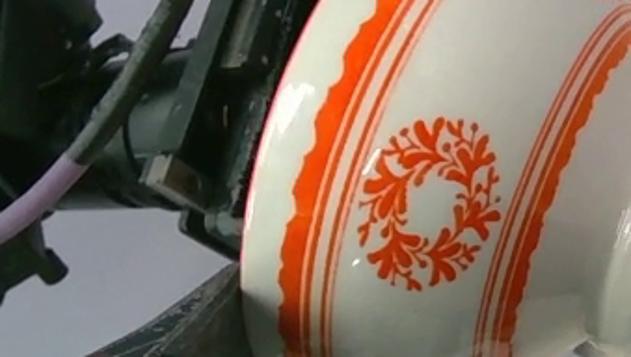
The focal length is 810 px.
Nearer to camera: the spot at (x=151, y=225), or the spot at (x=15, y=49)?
It looks like the spot at (x=15, y=49) is nearer.

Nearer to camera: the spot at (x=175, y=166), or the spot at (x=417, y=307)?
It looks like the spot at (x=417, y=307) is nearer.

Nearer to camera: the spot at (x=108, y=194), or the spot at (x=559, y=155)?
It looks like the spot at (x=559, y=155) is nearer.

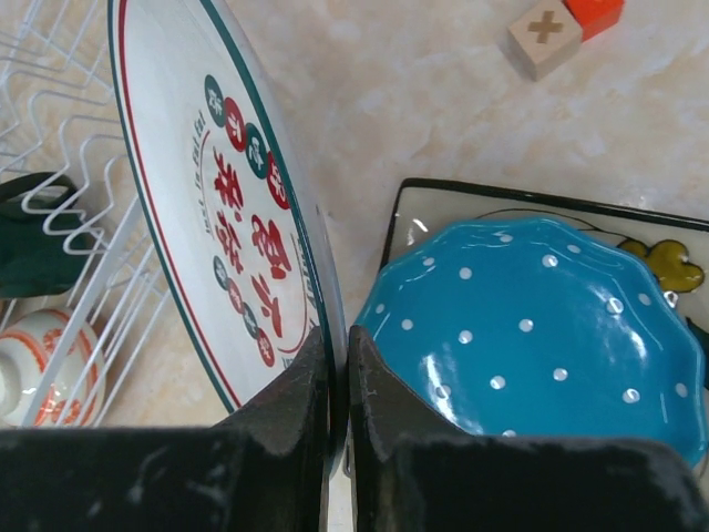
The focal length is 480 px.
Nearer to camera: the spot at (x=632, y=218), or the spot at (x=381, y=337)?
It looks like the spot at (x=632, y=218) is nearer.

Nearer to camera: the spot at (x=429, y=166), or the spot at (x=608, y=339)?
It looks like the spot at (x=608, y=339) is nearer.

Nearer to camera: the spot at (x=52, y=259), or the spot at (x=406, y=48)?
It looks like the spot at (x=406, y=48) is nearer.

